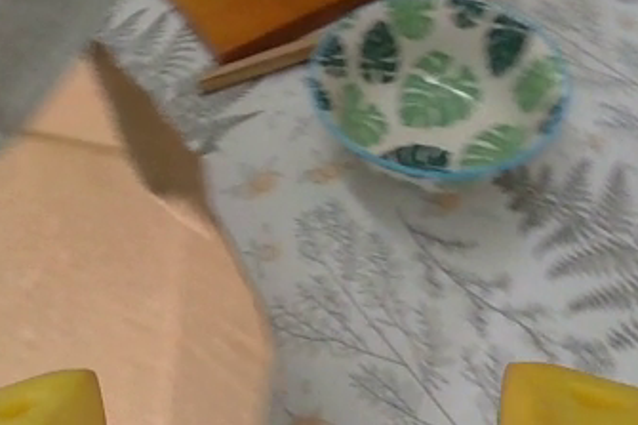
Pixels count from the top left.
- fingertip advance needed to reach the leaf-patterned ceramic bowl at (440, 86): 31.1 cm.
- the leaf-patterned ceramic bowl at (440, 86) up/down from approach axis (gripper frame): 8.6 cm down.
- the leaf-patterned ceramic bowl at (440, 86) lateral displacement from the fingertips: 8.3 cm to the right.
